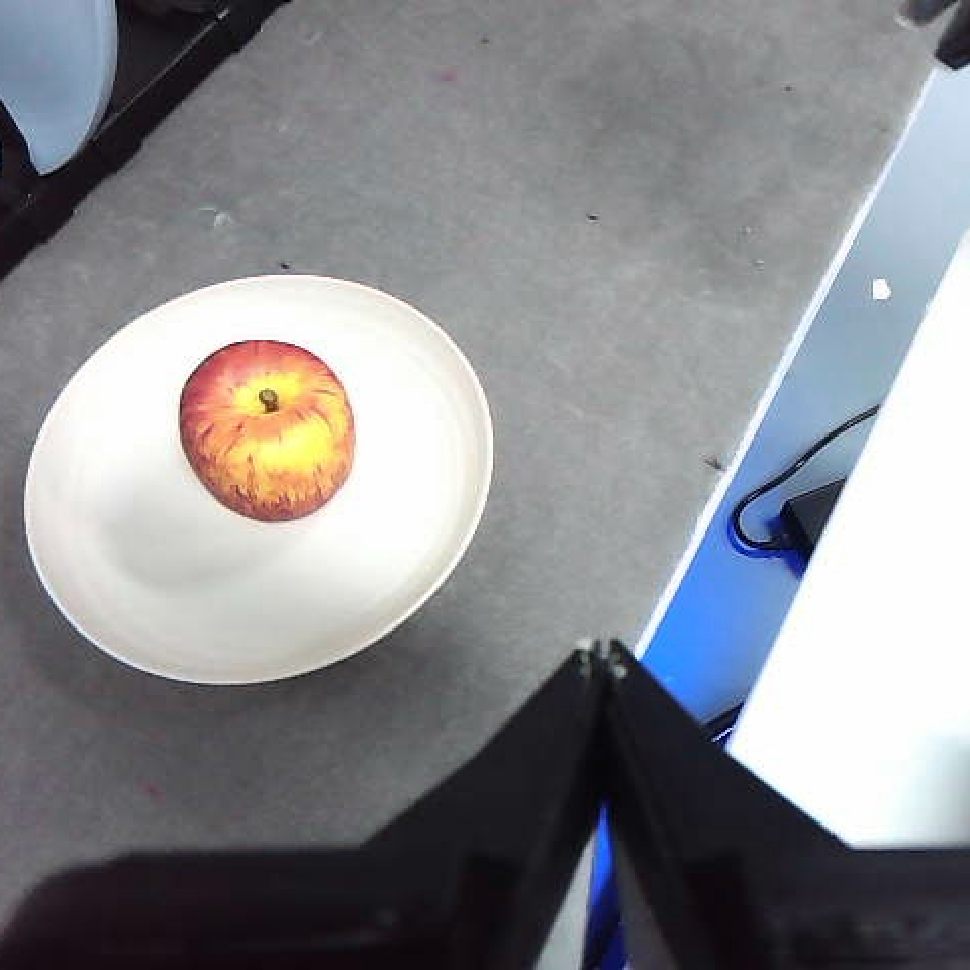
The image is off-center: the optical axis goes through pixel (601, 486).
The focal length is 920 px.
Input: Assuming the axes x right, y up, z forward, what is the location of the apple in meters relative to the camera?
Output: (-0.139, 0.030, 0.382)
